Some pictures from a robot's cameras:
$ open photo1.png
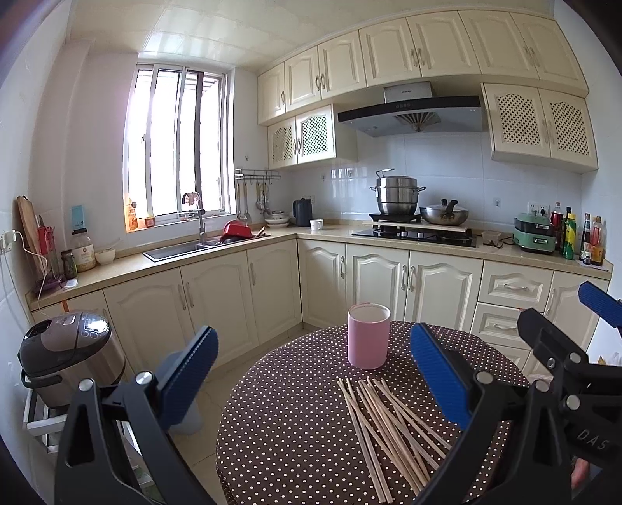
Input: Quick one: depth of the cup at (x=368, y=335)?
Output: Approximately 0.42 m.
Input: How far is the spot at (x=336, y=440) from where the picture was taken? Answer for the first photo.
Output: Approximately 0.27 m.
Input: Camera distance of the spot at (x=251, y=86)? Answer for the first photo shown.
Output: Approximately 1.85 m.
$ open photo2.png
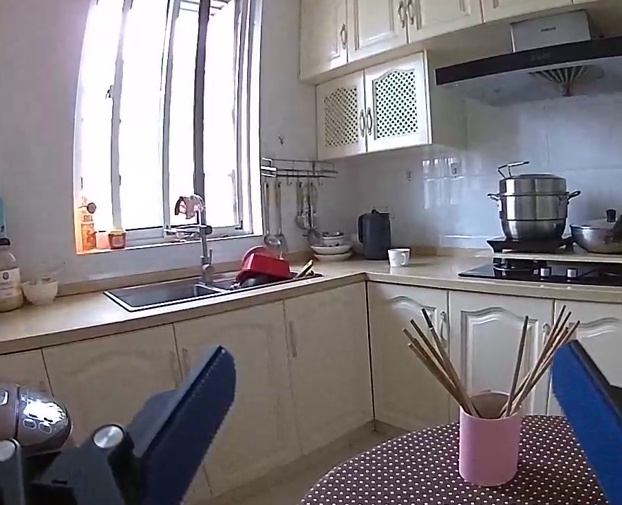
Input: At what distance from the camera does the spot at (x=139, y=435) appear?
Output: Approximately 0.09 m.
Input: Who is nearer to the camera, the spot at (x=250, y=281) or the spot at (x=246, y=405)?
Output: The spot at (x=246, y=405).
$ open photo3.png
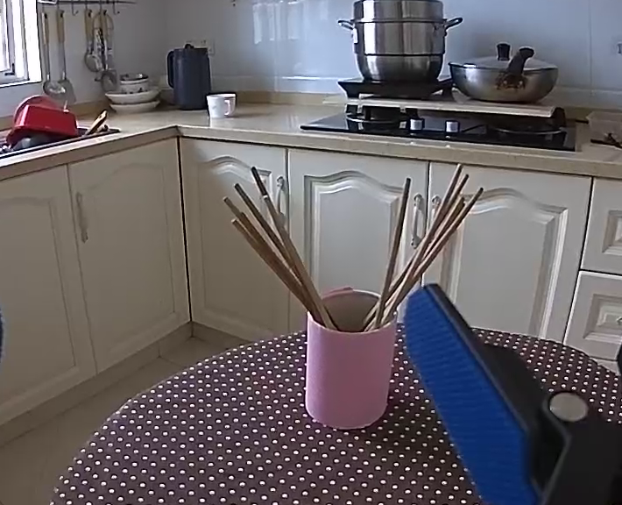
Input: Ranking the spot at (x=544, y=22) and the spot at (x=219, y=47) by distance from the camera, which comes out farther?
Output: The spot at (x=219, y=47).
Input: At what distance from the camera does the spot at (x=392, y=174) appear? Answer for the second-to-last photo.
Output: Approximately 2.33 m.
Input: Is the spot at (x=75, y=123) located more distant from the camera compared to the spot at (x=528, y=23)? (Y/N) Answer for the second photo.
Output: Y.
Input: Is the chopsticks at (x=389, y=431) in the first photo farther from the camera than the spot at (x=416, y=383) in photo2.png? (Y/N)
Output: N.
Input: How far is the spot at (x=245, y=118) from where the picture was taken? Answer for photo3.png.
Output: Approximately 1.72 m.
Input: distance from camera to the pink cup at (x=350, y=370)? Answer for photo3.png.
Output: Approximately 0.47 m.
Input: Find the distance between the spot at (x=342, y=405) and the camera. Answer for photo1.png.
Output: Approximately 0.34 m.
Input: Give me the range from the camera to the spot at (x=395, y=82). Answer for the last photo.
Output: Approximately 1.47 m.
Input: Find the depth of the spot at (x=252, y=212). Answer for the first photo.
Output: Approximately 2.14 m.
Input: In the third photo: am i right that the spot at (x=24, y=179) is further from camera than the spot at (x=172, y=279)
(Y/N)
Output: N.
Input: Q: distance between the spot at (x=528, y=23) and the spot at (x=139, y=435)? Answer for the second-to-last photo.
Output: Approximately 1.70 m.
